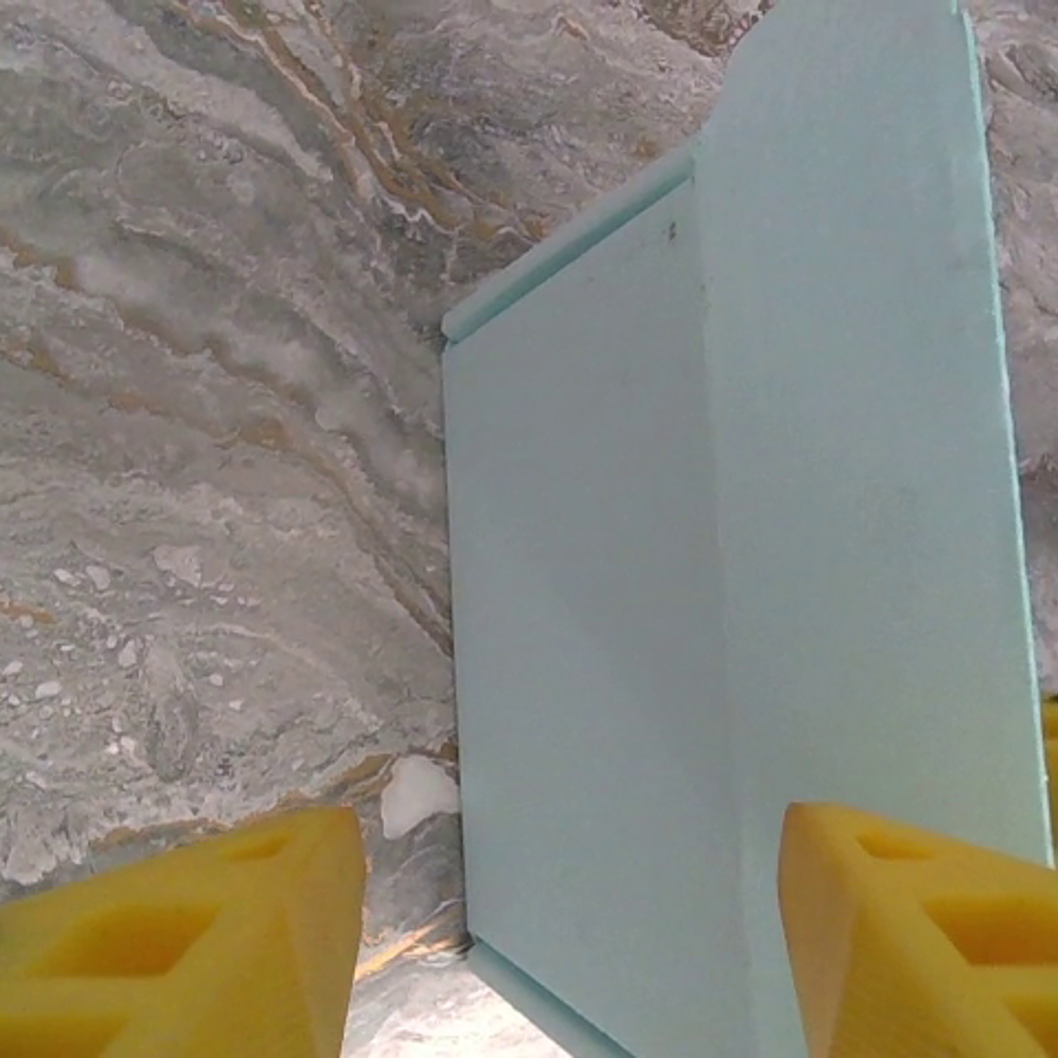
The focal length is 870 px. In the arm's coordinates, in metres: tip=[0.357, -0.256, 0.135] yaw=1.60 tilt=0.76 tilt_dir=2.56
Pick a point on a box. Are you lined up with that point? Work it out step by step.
Box: pixel (724, 552)
Going straight down, the gripper lands at: (322, 755)
Offset right in the picture ≈ 0.034 m
Offset up in the picture ≈ 0.036 m
Picture right, in the arm's axes = (cos(yaw), sin(yaw)) = (cos(1.60), sin(1.60)) = (-0.029, 1.000)
Picture up, in the arm's axes = (-sin(yaw), cos(yaw)) = (-1.000, -0.029)
Move = offset right × picture right + offset up × picture up = 0.034 × (-0.029, 1.000) + 0.036 × (-1.000, -0.029) = (-0.037, 0.033) m
Target = tip + move = (0.357, -0.256) + (-0.037, 0.033) = (0.320, -0.223) m
Length of the move = √((-0.037)² + 0.033²) = 0.050 m
Lined up (within 0.02 m)? 0.050 ≥ 0.02, so no
